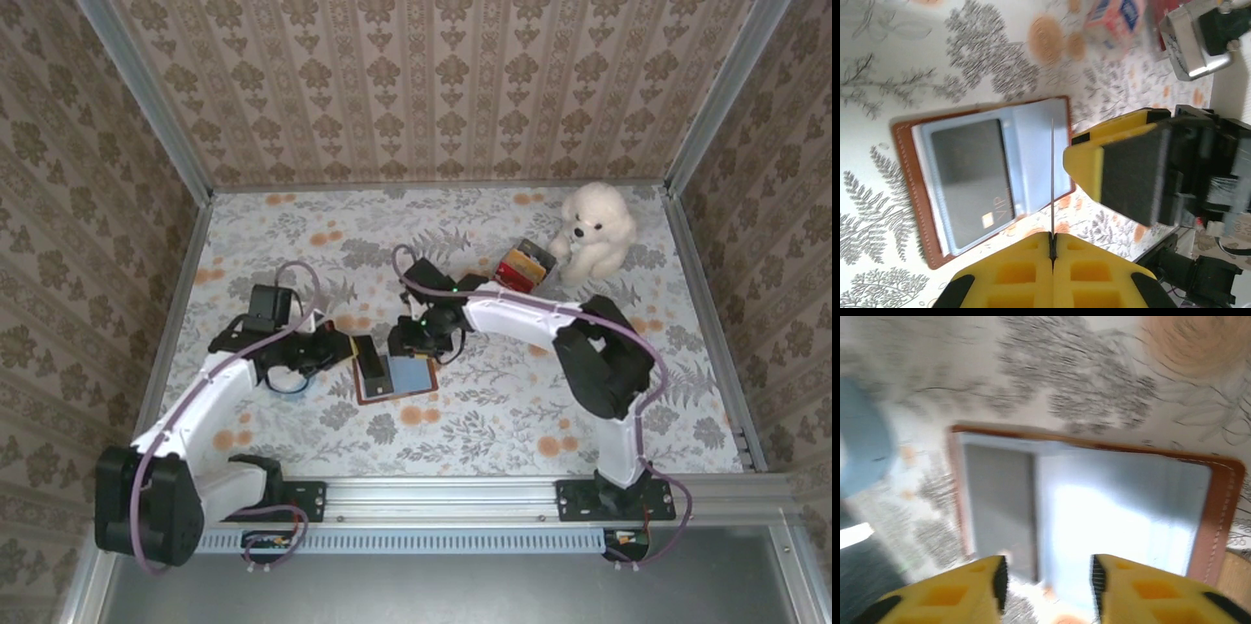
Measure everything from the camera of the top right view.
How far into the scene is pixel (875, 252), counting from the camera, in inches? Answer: 5.9 inches
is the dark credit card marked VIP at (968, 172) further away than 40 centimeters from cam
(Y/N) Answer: N
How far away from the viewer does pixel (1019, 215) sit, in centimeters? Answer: 21.5 centimeters
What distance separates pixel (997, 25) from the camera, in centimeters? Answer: 18.4 centimeters
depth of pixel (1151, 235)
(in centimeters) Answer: 48.3 centimeters
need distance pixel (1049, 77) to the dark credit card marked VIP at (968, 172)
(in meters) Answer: 0.115 meters
